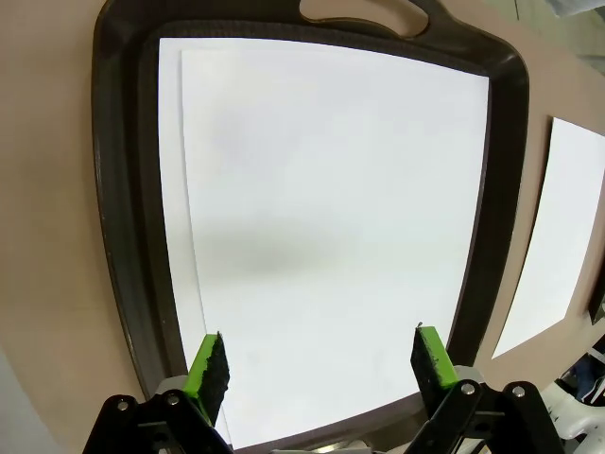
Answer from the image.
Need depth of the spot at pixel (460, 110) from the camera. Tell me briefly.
Estimated at 0.219 metres.
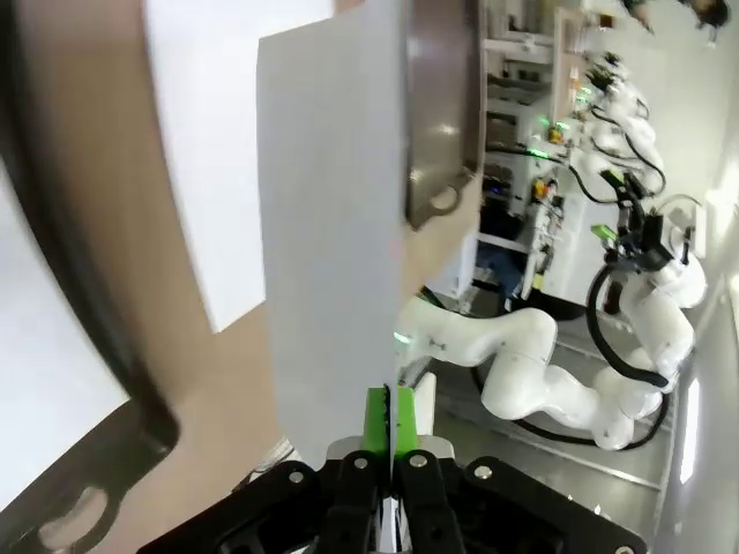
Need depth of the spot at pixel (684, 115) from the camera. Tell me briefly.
Estimated at 3.387 metres.
